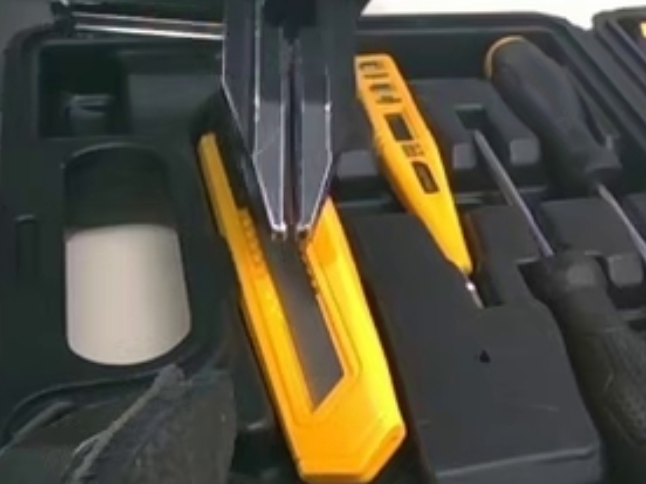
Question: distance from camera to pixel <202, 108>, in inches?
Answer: Depth: 11.4 in.

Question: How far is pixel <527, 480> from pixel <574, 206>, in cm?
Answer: 9.5 cm

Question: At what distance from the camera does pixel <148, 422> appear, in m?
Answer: Around 0.081 m.

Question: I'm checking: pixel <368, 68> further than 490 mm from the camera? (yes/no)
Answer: no

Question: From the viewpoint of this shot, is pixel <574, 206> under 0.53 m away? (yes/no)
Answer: yes

